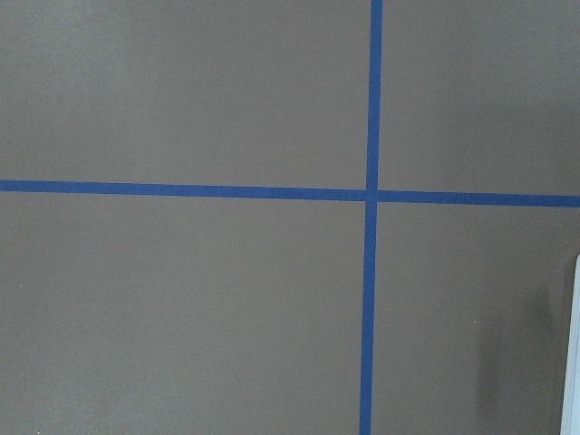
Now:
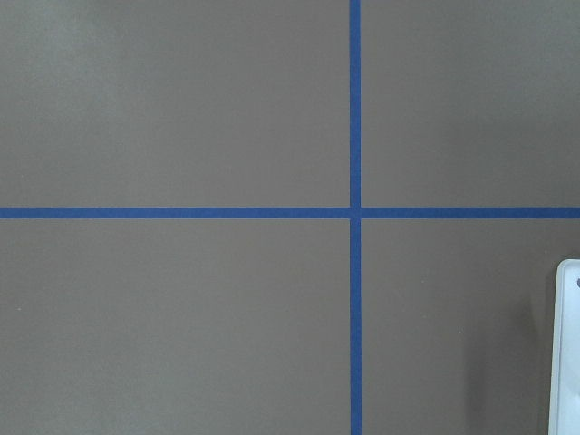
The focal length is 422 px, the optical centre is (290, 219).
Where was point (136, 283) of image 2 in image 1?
[142, 262]
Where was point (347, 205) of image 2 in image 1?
[363, 187]
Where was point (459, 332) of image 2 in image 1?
[474, 321]
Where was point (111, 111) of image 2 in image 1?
[119, 83]
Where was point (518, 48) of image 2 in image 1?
[546, 30]
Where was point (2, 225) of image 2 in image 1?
[3, 198]
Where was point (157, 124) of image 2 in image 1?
[167, 97]
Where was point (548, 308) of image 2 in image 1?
[566, 300]
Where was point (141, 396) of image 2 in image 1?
[145, 378]
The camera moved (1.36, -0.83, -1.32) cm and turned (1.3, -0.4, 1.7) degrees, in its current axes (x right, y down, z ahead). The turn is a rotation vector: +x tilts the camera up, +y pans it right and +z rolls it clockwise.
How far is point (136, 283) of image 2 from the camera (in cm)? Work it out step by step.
Same point in image 1: (142, 262)
Lens distortion: small
With the camera's turn undone = (142, 262) rotated by (-1.3, 0.4, -1.7) degrees = (146, 276)
Disparity in x = 146 − 136 = 10 px
Pixels from centre = 146 − 290 = -144 px
Depth = (focal length × move right − pixels from centre × move ahead) ÷ disparity = (422 × 1.36 − (-144) × (-1.32)) ÷ 10 = (573.92 − 190.08) ÷ 10 = 383.84 ÷ 10 = 38.4 cm
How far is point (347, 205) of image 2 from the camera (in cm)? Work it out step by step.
Same point in image 1: (363, 187)
Lens distortion: small
With the camera's turn undone = (363, 187) rotated by (-1.3, 0.4, -1.7) degrees = (365, 194)
Disparity in x = 365 − 347 = 18 px
Pixels from centre = 365 − 290 = 75 px
Depth = (focal length × move right − pixels from centre × move ahead) ÷ disparity = (422 × 1.36 − 75 × (-1.32)) ÷ 18 = (573.92 − (-99)) ÷ 18 = 672.92 ÷ 18 = 37.4 cm
